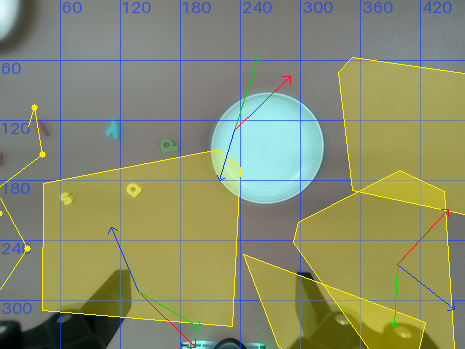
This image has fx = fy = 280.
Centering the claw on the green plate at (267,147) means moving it 74 millimetres to the right and 69 millimetres up.
